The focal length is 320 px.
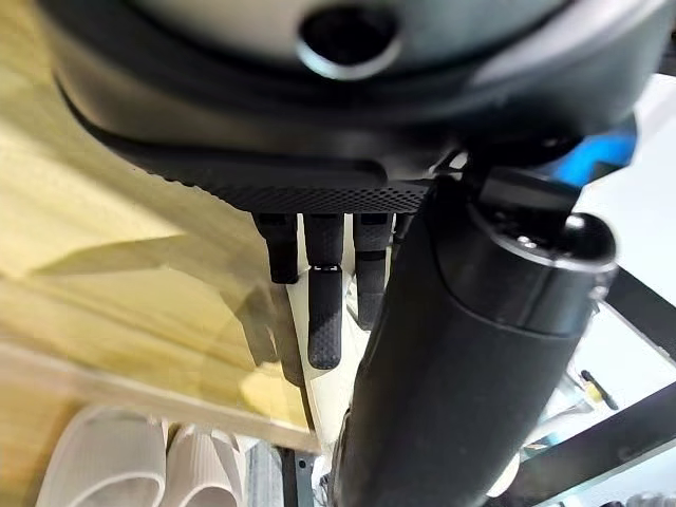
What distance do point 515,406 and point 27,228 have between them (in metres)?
0.171

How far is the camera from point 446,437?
0.067 m

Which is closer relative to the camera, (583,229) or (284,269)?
(583,229)

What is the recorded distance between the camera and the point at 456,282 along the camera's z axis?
0.173ft

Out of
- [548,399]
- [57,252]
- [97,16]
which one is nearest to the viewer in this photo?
[97,16]

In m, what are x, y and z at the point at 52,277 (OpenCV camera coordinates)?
(-0.114, 0.004, 0.121)

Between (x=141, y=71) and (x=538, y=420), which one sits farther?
(x=538, y=420)

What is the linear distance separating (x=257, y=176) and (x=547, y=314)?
0.182 ft

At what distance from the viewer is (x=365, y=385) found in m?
0.076

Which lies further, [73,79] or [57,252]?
[57,252]

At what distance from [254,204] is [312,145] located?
0.132 feet

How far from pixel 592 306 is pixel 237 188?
74 millimetres

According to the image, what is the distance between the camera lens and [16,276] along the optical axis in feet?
0.374

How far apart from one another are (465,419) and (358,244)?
104 millimetres

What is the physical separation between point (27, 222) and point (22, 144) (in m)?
0.035

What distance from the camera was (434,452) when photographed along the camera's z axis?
0.070 m

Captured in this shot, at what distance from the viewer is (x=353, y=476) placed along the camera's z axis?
0.086 meters

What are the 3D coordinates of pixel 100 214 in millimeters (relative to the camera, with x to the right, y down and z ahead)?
(-111, -23, 141)

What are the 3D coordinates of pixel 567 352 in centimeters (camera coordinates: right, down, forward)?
(3.7, 1.5, 5.5)

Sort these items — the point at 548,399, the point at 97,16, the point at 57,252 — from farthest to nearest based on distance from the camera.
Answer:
the point at 57,252, the point at 548,399, the point at 97,16

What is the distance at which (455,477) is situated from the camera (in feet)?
0.240

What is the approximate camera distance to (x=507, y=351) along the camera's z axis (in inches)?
2.14

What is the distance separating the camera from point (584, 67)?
1.63 inches
